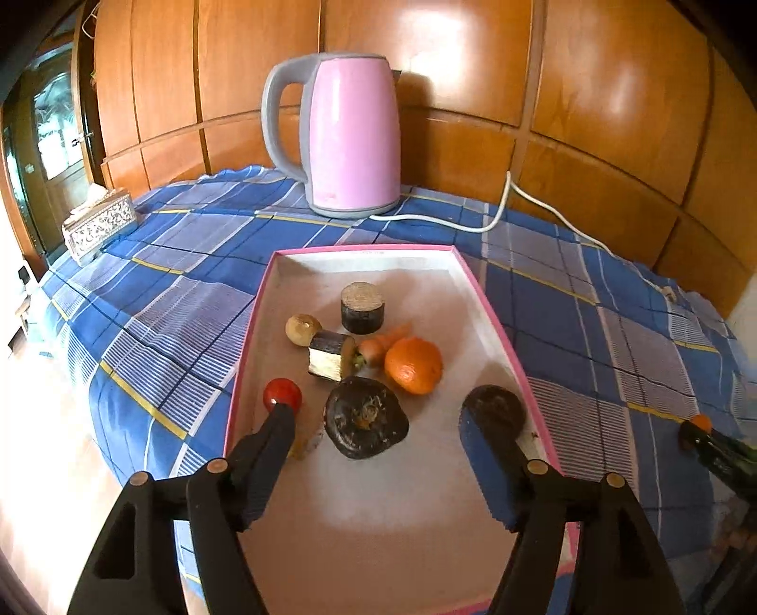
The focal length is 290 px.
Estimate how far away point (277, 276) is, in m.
0.269
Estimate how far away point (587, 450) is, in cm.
16.8
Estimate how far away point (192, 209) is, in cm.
45.7
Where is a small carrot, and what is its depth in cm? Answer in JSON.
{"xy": [372, 349], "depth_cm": 20.2}
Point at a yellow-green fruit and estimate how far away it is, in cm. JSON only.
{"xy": [301, 327], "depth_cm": 21.1}
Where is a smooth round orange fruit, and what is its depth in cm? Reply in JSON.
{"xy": [414, 366], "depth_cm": 17.7}
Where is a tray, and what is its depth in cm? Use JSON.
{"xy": [398, 530], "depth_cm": 13.5}
